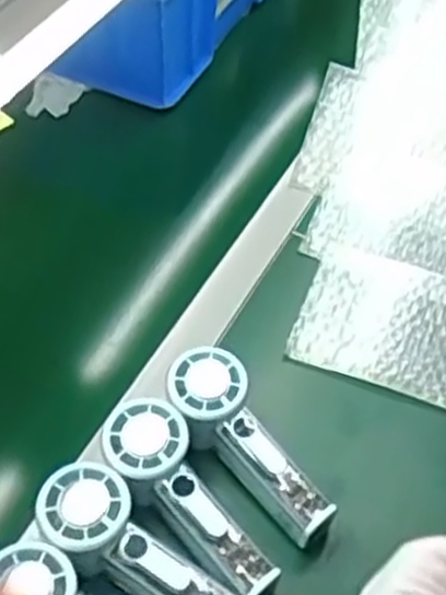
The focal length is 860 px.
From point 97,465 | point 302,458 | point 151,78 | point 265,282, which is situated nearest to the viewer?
point 97,465

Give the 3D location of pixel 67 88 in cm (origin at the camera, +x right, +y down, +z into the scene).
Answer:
(-16.8, -22.7, 93.6)

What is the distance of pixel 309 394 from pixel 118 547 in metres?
0.196

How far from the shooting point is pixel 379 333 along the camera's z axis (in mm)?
713

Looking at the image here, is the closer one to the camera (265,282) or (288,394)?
(288,394)

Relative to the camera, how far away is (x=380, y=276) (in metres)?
0.750

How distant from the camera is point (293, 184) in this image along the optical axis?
0.838 meters

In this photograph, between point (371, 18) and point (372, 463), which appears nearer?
point (372, 463)

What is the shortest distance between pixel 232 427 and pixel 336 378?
119 millimetres

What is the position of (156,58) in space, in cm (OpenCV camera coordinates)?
(-6.7, -24.2, 86.6)

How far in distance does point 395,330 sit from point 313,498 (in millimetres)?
177

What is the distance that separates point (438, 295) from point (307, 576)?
0.865ft

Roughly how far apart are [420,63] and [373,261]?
0.212 meters

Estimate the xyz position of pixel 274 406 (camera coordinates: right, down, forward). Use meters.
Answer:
(0.040, 0.083, 0.668)

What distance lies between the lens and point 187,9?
853 mm

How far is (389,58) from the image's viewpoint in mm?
815

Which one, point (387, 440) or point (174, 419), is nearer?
point (174, 419)

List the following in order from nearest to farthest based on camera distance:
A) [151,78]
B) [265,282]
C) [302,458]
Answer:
[302,458] < [265,282] < [151,78]

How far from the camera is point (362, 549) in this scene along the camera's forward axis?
62.1cm

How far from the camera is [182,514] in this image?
1.924 feet

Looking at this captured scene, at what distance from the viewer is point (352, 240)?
2.542 feet

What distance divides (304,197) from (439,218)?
137mm

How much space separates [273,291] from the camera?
0.742 metres
